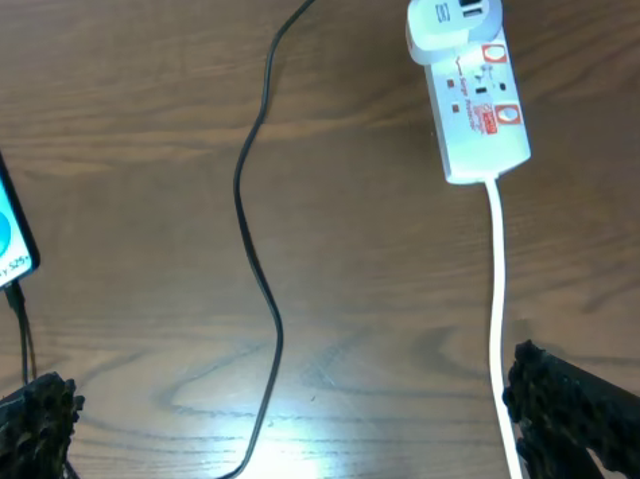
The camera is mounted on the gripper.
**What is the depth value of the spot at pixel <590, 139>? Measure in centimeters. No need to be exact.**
39 cm, roughly.

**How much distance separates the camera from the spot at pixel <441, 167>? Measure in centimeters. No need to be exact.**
Approximately 39 cm.

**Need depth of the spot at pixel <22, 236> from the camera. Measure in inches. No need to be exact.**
Roughly 16 in.

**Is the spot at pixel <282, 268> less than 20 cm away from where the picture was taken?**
no

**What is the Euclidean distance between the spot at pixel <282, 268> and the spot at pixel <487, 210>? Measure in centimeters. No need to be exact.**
About 18 cm.

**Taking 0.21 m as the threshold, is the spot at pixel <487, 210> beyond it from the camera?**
yes

